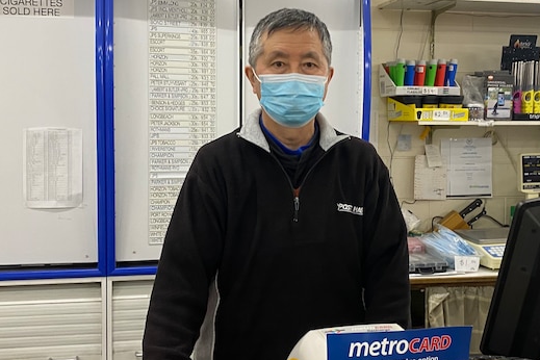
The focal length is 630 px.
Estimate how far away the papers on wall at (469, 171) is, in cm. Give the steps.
Opposite edges: (466, 137), (466, 198)
True size ≈ 34.2 cm
Size in the image = 198 - 137 = 61 px
Depth = focal length * true size / size in the image = 630 * 34.2 / 61 = 353.2 cm
